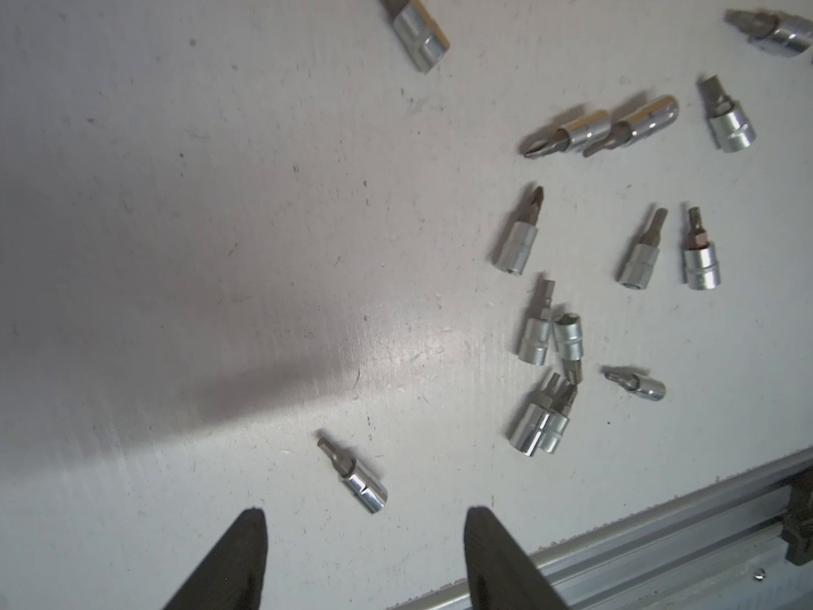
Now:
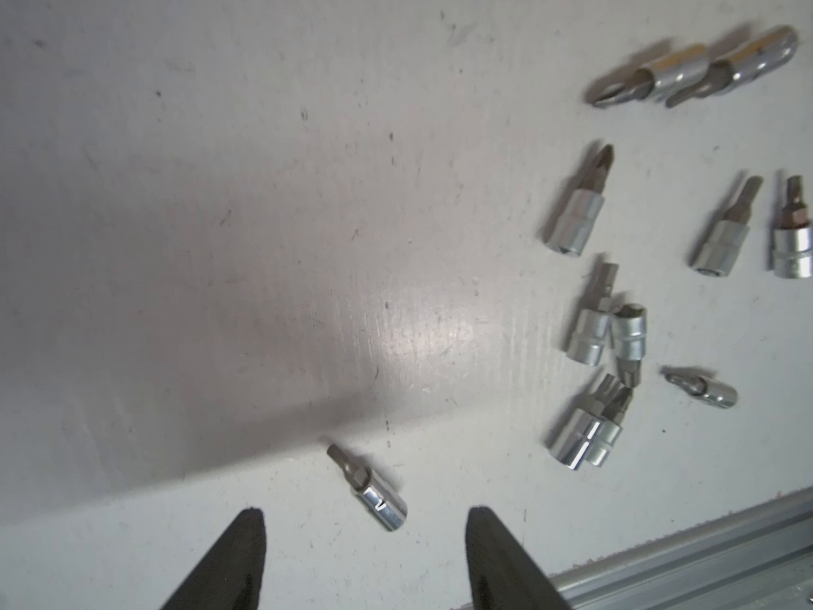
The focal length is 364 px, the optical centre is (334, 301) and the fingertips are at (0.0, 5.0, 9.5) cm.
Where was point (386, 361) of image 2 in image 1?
[366, 365]
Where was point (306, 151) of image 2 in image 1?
[297, 196]
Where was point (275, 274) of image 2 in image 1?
[272, 294]
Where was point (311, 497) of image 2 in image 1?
[304, 486]
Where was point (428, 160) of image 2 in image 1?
[395, 201]
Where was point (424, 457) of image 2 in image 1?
[402, 449]
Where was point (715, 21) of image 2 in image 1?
[617, 91]
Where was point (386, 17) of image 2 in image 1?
[359, 94]
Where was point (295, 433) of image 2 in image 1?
[290, 429]
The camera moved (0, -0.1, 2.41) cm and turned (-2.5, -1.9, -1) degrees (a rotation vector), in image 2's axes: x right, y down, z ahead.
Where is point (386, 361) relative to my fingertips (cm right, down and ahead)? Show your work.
In image 1: (366, 365)
Lens distortion: small, but non-square pixels can throw off triangulation
Estimated depth ≈ 12.4 cm
Right of the camera = (x - centre x) * depth / focal length = (386 - 334) * 12.4 / 364 = 1.8 cm
Down from the camera = (y - centre y) * depth / focal length = (361 - 301) * 12.4 / 364 = 2.0 cm
From the fingertips = (right, down, depth) - fingertips = (1.8, 2.0, 12.4) - (0.0, 5.0, 9.5) = (1.8, -3.0, 2.9) cm
Would closing now pinch that exact spot? no
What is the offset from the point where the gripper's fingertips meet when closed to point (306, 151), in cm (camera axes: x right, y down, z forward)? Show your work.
In image 1: (297, 196)
Lens distortion: small
Without the rotation = (297, 196) rotated by (2.5, 1.9, 1) degrees = (311, 178)
Disparity in y = 178 - 151 = 27 px
Pixels from centre = 178 - 301 = -123 px
Depth = (focal length * move down - pixels from centre * move ahead) / disparity = (364 * (-0.1) - (-123) * 2.41) / 27 = (-36.4 - (-296.43)) / 27 = 260.03 / 27 = 9.6 cm
Right of the camera ≈ -0.8 cm
Down from the camera ≈ -3.7 cm
From the fingertips = (right, down, depth) - fingertips = (-0.8, -3.7, 9.6) - (0.0, 5.0, 9.5) = (-0.8, -8.7, 0.1) cm
Would closing now pinch that exact spot? no
